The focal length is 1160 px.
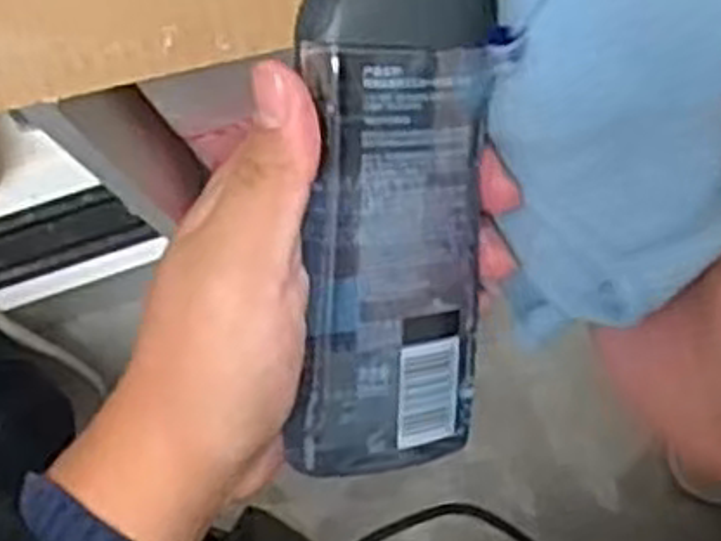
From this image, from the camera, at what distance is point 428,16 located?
1.124 feet

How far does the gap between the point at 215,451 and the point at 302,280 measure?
55 mm

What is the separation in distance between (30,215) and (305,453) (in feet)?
2.044

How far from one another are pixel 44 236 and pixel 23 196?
0.036 meters

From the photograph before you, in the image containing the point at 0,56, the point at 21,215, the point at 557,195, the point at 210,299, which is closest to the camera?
the point at 210,299

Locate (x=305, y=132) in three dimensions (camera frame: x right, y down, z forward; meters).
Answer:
(-0.016, -0.039, 0.332)

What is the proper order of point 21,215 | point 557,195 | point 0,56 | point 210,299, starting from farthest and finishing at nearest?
point 21,215 > point 0,56 > point 557,195 > point 210,299

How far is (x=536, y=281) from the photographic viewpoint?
376 mm

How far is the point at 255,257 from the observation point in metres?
0.327

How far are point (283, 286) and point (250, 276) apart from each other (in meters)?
0.012

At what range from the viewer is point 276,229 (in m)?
0.331

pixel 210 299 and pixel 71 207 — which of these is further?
pixel 71 207

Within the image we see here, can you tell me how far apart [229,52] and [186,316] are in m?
0.141

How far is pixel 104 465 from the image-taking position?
35.0 centimetres

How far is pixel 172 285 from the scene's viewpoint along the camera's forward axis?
0.335 m

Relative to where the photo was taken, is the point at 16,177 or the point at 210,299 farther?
the point at 16,177

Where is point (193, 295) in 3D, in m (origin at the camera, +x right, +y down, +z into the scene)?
(-0.046, 0.007, 0.328)

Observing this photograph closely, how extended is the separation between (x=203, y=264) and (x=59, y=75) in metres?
0.145

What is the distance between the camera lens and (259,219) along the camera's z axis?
0.329m

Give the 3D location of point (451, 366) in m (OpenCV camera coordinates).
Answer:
(0.029, 0.031, 0.374)

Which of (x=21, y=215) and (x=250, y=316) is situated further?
(x=21, y=215)

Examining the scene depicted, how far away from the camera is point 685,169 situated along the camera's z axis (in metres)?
0.333

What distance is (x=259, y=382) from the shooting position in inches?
13.15
